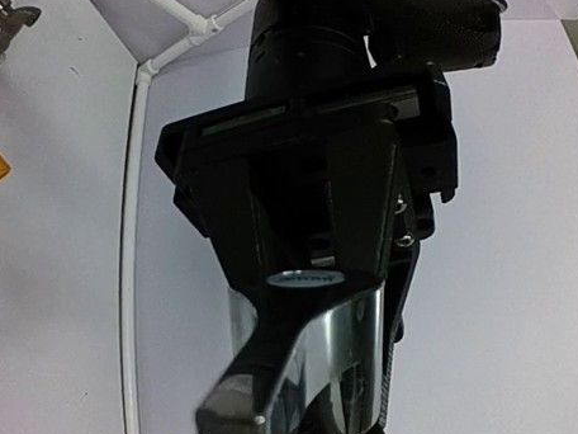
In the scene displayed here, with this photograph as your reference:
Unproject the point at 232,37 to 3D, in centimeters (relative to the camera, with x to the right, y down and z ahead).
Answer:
(-11.6, -35.8, 82.1)

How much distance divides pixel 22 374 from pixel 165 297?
315 millimetres

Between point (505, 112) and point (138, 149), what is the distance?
690mm

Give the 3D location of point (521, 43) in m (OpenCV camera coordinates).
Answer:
(0.465, -0.351, 0.746)

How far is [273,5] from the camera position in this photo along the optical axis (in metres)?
0.19

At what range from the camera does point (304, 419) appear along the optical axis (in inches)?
2.57

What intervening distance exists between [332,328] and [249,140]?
0.08 meters

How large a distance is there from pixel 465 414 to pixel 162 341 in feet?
1.66

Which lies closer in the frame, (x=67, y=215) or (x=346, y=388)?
(x=346, y=388)

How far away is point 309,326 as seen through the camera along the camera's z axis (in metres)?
0.07

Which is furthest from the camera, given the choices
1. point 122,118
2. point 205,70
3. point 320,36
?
point 205,70

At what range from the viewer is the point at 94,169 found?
0.66 meters

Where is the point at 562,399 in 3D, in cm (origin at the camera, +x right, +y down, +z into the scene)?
(42.9, 29.0, 55.6)

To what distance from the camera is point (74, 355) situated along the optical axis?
21.32 inches

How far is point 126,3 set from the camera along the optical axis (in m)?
0.69

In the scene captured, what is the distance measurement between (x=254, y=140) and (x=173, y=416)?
664 mm

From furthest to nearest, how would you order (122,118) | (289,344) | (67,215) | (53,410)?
(122,118)
(67,215)
(53,410)
(289,344)

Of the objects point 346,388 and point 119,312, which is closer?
point 346,388

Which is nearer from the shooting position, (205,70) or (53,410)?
(53,410)

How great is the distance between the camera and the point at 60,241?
0.55 metres

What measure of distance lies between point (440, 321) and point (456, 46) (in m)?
0.53

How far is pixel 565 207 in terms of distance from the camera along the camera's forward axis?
0.64m

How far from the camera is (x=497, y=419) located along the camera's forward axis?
570 mm
